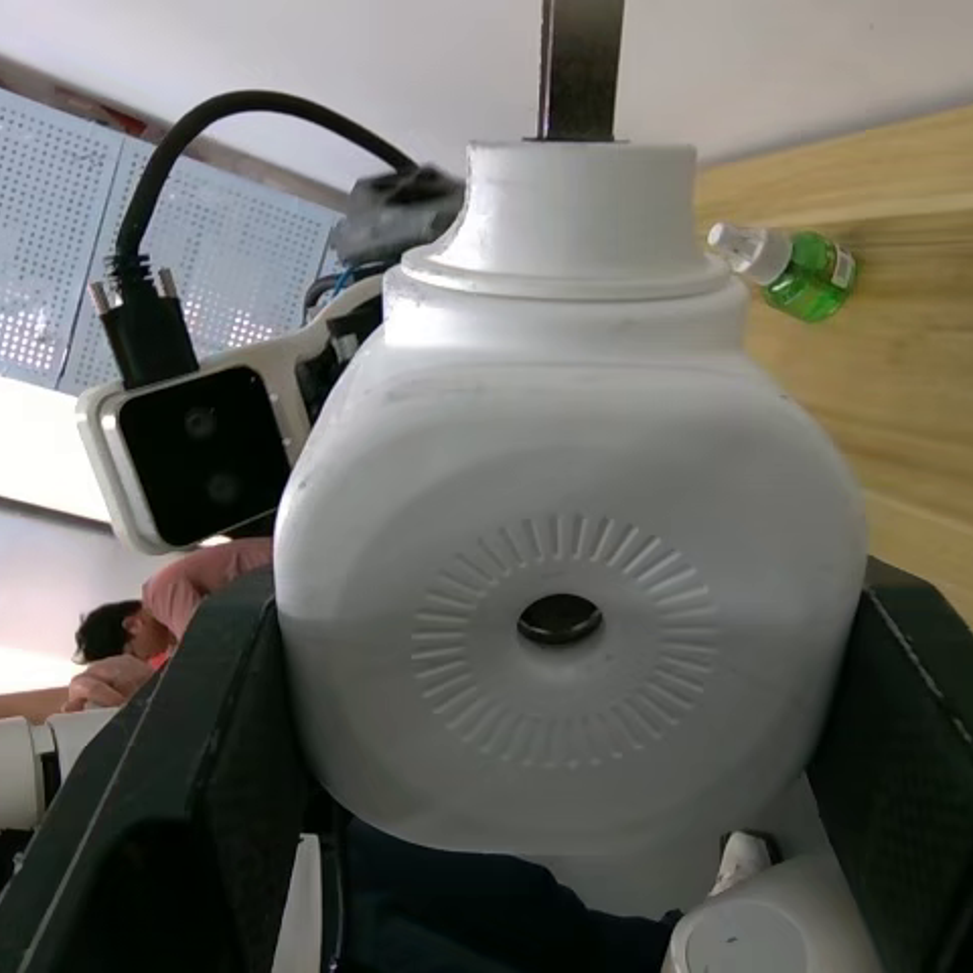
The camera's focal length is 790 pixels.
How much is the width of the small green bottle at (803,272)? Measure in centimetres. Around 3.5 centimetres across.
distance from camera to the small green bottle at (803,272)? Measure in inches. Maybe 16.4 inches.
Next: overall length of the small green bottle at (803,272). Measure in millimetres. Around 84 millimetres long.
